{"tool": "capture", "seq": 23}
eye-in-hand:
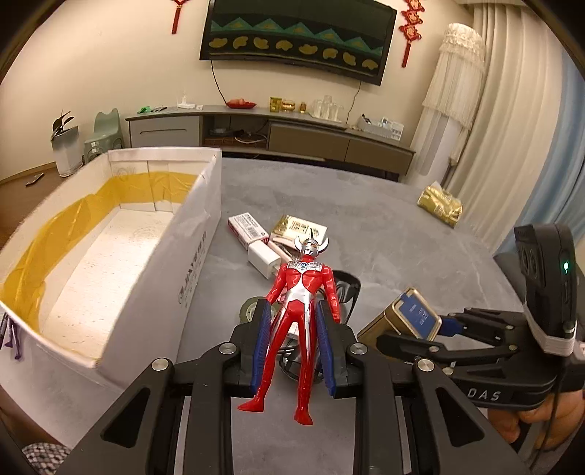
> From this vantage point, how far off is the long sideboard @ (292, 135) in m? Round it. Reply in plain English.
The estimated depth of the long sideboard @ (292, 135) from the camera is 1.4 m.
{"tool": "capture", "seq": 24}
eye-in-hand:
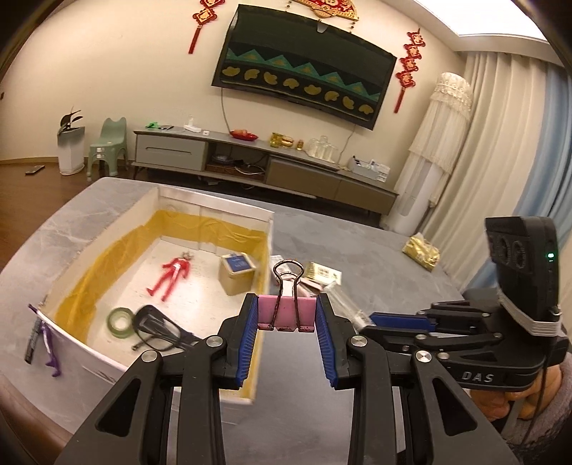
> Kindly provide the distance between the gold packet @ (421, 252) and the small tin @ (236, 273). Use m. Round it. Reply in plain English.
The distance separating the gold packet @ (421, 252) and the small tin @ (236, 273) is roughly 0.6 m.
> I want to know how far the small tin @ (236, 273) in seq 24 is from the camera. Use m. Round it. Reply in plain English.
The depth of the small tin @ (236, 273) in seq 24 is 0.3 m.
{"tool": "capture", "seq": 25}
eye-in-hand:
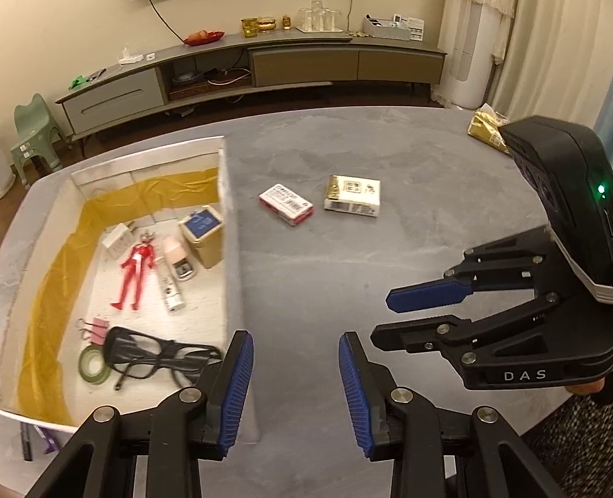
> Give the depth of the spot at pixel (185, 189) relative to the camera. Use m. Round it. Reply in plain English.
The depth of the spot at pixel (185, 189) is 0.4 m.
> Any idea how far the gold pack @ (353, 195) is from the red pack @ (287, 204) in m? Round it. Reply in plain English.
Measured in 3D, the distance from the gold pack @ (353, 195) to the red pack @ (287, 204) is 0.1 m.
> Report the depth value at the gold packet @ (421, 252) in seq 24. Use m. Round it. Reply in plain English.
The gold packet @ (421, 252) in seq 24 appears at a camera distance of 0.6 m.
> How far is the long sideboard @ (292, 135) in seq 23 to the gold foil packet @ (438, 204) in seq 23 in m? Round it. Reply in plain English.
The 3D distance between the long sideboard @ (292, 135) in seq 23 and the gold foil packet @ (438, 204) in seq 23 comes to 1.2 m.
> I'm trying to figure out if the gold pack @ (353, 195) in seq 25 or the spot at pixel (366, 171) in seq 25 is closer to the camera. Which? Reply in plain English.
Looking at the gold pack @ (353, 195) in seq 25 and the spot at pixel (366, 171) in seq 25, what sits nearer the lens is the gold pack @ (353, 195) in seq 25.
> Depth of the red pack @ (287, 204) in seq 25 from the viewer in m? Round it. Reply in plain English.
The red pack @ (287, 204) in seq 25 appears at a camera distance of 0.4 m.
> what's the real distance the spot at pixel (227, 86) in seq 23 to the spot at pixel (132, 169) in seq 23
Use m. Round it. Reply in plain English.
The vector from the spot at pixel (227, 86) in seq 23 to the spot at pixel (132, 169) in seq 23 has a length of 1.6 m.
